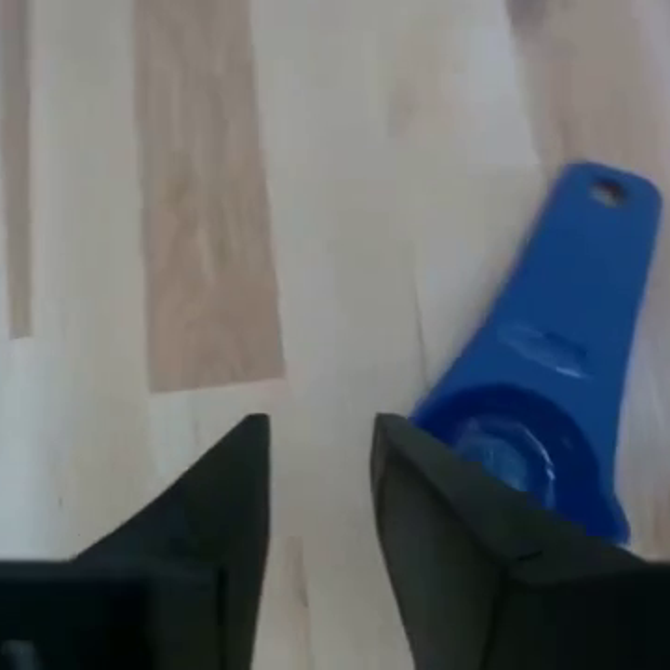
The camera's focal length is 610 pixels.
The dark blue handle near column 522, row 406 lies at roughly 157 mm from the camera.
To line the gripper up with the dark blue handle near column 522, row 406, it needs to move 54 mm right.
